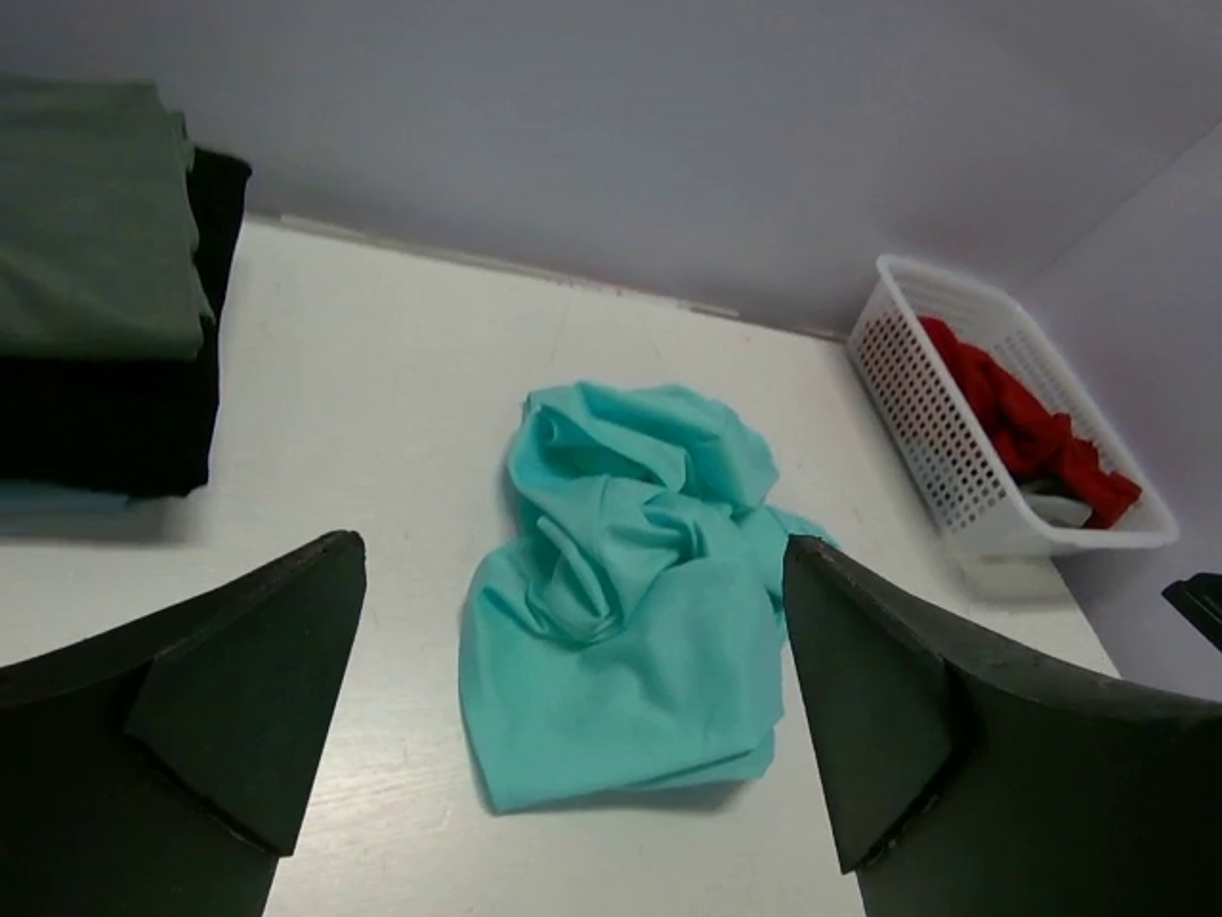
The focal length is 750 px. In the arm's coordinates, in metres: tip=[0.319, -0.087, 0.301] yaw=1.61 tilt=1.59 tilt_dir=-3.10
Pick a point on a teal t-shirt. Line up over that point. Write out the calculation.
Teal t-shirt: pixel (631, 631)
Spot straight below the gripper: (302, 859)
Offset right in the image ≈ 0.149 m
Offset up in the image ≈ 0.131 m
Image right, in the arm's axes = (cos(yaw), sin(yaw)) = (cos(1.61), sin(1.61)) = (-0.039, 0.999)
Image up, in the arm's axes = (-sin(yaw), cos(yaw)) = (-0.999, -0.039)
Move = offset right × image right + offset up × image up = 0.149 × (-0.039, 0.999) + 0.131 × (-0.999, -0.039) = (-0.137, 0.144) m
New position = tip + move = (0.319, -0.087) + (-0.137, 0.144) = (0.182, 0.057) m
Distance to move = √((-0.137)² + 0.144²) = 0.199 m
Lined up to begin with (within 0.02 m)? 0.199 ≥ 0.02, so no
